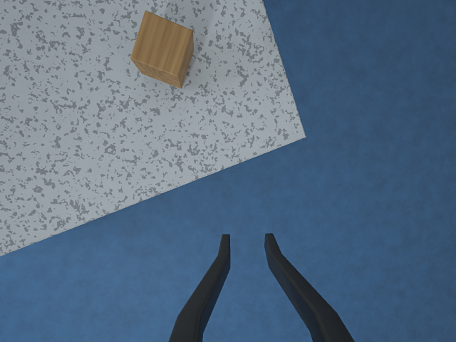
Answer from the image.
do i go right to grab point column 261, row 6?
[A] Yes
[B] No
[A] Yes
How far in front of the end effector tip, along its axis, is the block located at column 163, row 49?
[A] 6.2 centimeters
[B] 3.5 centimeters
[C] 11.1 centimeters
[C] 11.1 centimeters
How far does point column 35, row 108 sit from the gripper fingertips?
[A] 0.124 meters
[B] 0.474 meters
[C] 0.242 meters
[C] 0.242 meters
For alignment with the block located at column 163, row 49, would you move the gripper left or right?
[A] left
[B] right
[A] left
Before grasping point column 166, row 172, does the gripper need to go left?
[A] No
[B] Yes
[B] Yes
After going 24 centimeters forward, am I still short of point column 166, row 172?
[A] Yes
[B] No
[B] No
